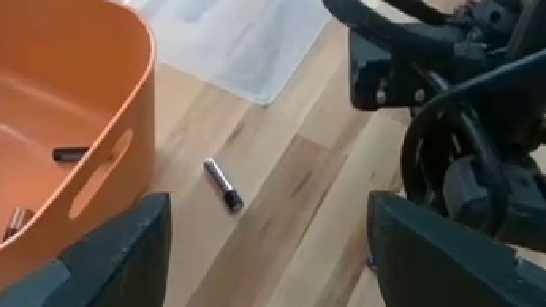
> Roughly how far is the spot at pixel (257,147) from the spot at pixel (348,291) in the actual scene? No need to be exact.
126 mm
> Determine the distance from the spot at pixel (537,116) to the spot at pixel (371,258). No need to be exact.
152 mm
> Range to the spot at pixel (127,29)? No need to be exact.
318 mm
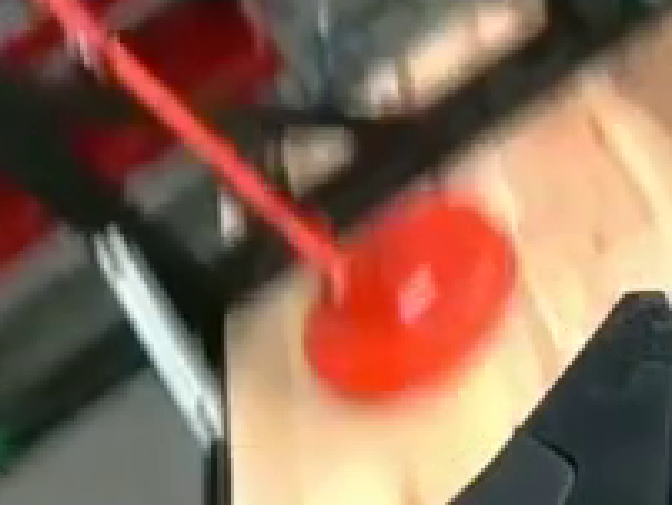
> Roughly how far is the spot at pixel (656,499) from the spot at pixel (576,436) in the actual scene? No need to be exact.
9 mm
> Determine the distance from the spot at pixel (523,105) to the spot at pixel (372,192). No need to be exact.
129 mm
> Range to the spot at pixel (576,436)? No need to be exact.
73 mm
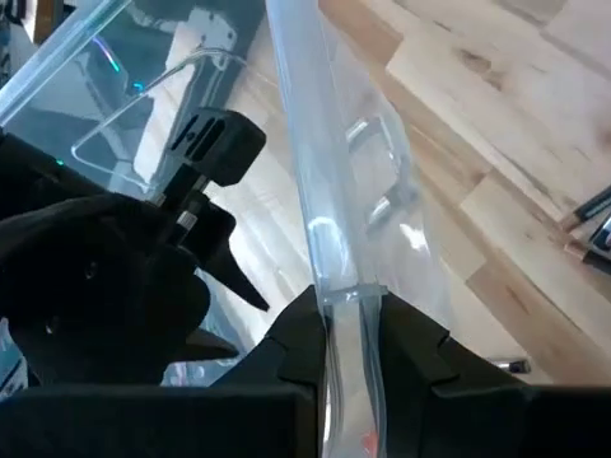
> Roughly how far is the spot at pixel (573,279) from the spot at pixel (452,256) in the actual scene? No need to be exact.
94 mm
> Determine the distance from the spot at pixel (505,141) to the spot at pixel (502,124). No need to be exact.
15 mm
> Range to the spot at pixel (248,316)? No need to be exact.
579 mm
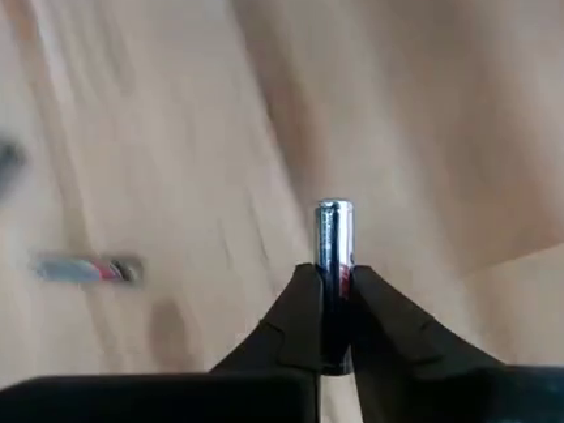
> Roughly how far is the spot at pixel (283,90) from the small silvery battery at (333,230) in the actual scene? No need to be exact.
78 mm
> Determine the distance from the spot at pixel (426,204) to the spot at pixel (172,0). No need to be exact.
125 mm
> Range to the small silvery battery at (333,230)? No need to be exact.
95 mm
